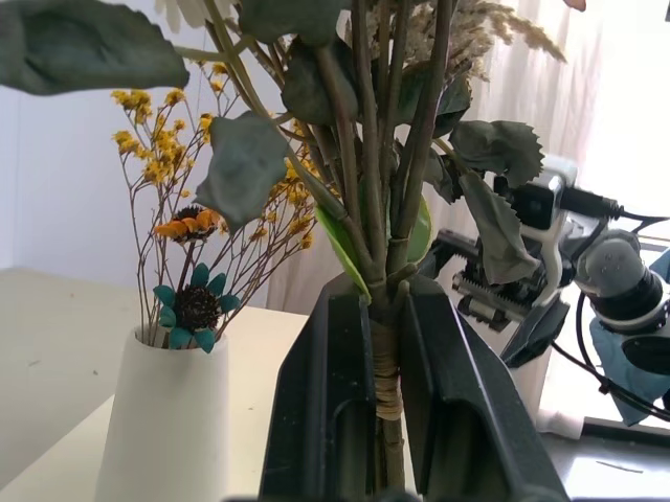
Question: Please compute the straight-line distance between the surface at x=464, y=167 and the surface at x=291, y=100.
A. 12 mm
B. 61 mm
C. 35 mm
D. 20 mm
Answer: B

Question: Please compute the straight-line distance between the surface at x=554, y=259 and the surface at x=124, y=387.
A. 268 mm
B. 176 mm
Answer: A

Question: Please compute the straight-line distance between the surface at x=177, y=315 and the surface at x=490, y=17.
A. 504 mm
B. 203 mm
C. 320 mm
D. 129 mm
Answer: B

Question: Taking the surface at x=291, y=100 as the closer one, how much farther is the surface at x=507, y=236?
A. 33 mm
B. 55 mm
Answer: A

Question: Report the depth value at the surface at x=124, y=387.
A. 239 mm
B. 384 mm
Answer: A

